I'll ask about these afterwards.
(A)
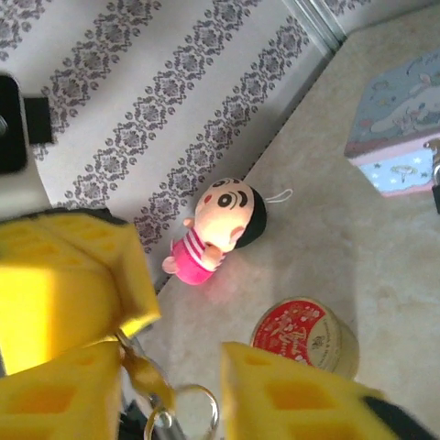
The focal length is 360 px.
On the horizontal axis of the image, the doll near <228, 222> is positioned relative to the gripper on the right.
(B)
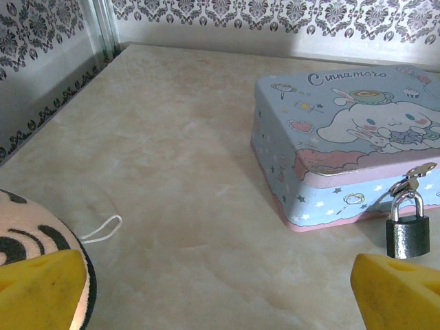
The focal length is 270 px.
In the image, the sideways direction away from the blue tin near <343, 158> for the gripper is left.
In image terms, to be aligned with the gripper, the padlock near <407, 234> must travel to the left.
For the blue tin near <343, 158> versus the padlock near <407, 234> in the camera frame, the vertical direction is up.
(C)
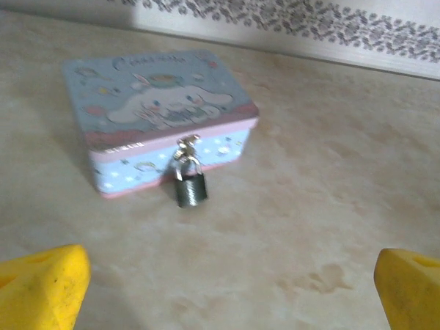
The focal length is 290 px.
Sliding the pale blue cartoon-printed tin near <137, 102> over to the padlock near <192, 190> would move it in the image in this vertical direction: down.
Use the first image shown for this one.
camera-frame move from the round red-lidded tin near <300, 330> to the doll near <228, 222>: 44 mm left, 105 mm up and 156 mm forward
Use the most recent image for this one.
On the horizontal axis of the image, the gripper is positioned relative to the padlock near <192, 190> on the right.
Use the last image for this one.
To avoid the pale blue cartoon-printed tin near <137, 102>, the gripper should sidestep right.
